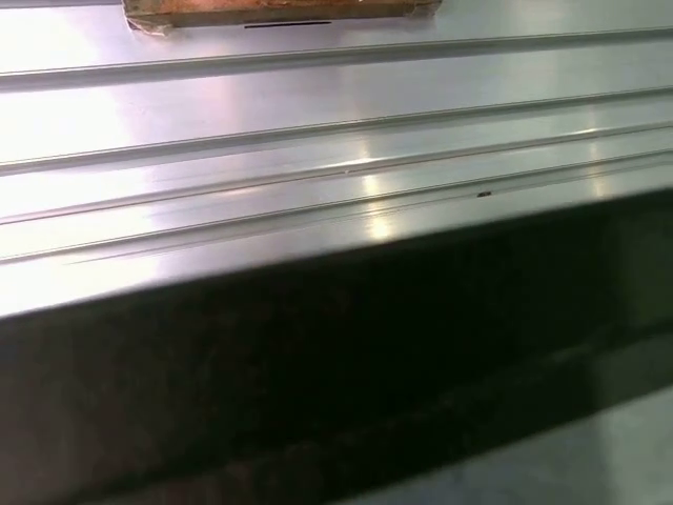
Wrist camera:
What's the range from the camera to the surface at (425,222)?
approx. 222 millimetres
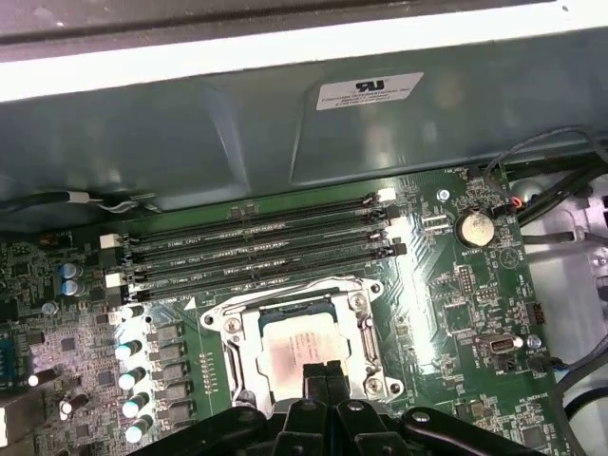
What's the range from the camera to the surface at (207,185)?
approx. 190 millimetres
